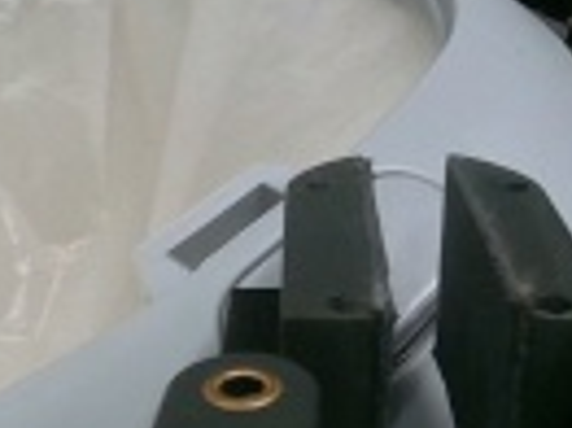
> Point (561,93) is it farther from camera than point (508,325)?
Yes
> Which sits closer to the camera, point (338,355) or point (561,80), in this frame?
Point (338,355)
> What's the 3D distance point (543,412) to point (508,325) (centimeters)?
About 0.8 cm
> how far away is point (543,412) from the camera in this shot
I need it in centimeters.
About 7.8 cm
